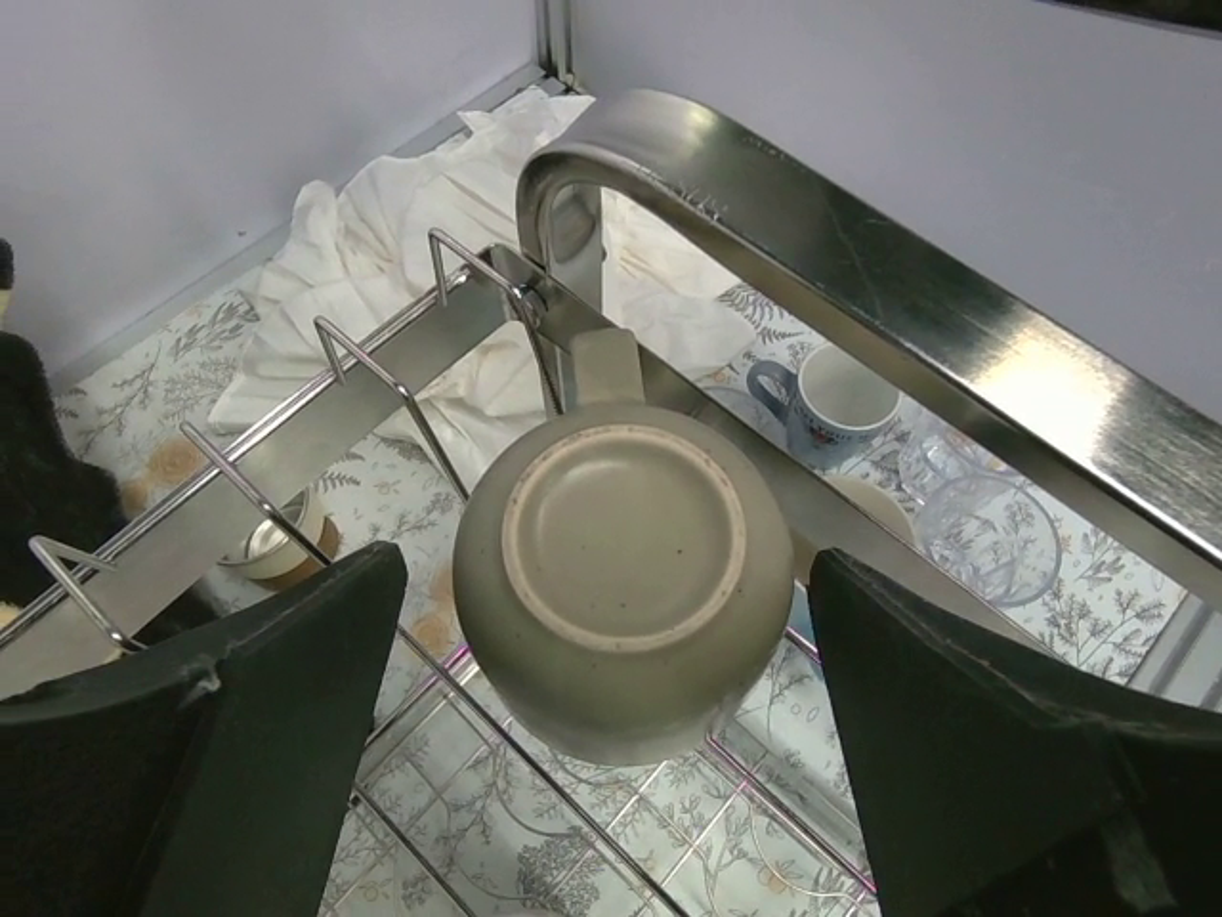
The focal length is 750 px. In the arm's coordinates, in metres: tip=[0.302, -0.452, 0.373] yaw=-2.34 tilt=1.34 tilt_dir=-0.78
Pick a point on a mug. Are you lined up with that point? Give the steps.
Mug: pixel (837, 405)
Where the gripper would land if it went straight down: (597, 561)
Offset right in the picture ≈ 0.167 m
Offset up in the picture ≈ 0.209 m
Picture right, in the arm's axes = (cos(yaw), sin(yaw)) = (cos(-2.34), sin(-2.34)) = (-0.696, -0.718)
Picture up, in the arm's axes = (-sin(yaw), cos(yaw)) = (0.718, -0.696)
Move = offset right × picture right + offset up × picture up = 0.167 × (-0.696, -0.718) + 0.209 × (0.718, -0.696) = (0.034, -0.265) m
Target = tip + move = (0.302, -0.452) + (0.034, -0.265) = (0.336, -0.717) m
Length of the move = √(0.034² + (-0.265)²) = 0.267 m
Lined up (within 0.02 m)? 0.267 ≥ 0.02, so no
